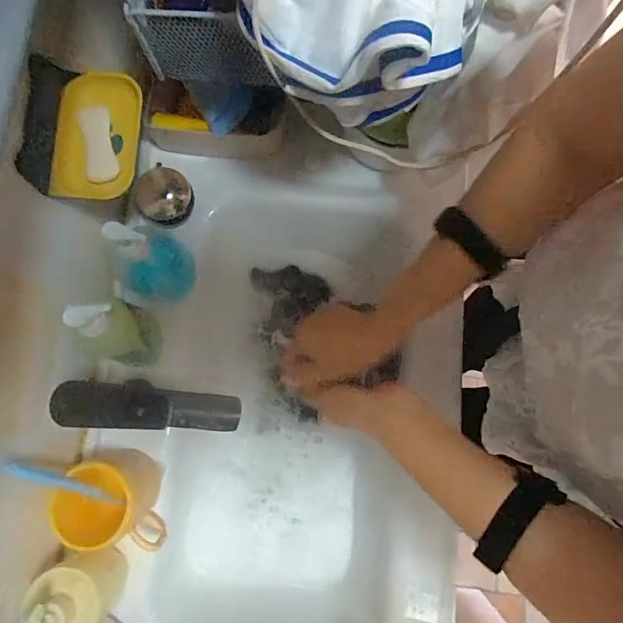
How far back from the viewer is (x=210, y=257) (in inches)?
24.63

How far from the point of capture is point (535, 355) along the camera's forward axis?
322 millimetres

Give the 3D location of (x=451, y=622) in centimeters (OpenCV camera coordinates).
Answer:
(18.4, 41.0, 55.6)

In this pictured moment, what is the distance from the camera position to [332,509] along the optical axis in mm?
614

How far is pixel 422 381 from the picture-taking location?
1.364 feet

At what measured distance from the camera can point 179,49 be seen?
0.411 metres

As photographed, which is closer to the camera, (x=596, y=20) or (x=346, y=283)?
(x=596, y=20)

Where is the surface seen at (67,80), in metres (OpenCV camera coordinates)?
(-0.248, -0.235, 0.423)

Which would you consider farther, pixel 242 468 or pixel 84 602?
pixel 242 468

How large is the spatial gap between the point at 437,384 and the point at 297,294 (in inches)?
12.28

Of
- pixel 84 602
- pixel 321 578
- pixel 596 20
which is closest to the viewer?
pixel 596 20

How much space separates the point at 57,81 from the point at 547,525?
1.923 feet

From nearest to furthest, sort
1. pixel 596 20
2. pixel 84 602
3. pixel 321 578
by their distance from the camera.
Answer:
1. pixel 596 20
2. pixel 84 602
3. pixel 321 578

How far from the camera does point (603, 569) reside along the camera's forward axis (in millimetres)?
283

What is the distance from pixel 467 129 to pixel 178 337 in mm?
464

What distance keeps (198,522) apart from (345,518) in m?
0.210

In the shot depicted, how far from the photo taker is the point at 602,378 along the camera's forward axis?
0.256m

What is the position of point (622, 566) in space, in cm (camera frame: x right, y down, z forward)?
(20.3, 16.7, 27.9)

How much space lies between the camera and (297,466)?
2.066 feet

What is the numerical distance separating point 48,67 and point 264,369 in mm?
452

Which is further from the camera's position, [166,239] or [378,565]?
[378,565]

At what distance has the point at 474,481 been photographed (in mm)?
349

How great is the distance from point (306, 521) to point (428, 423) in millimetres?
316
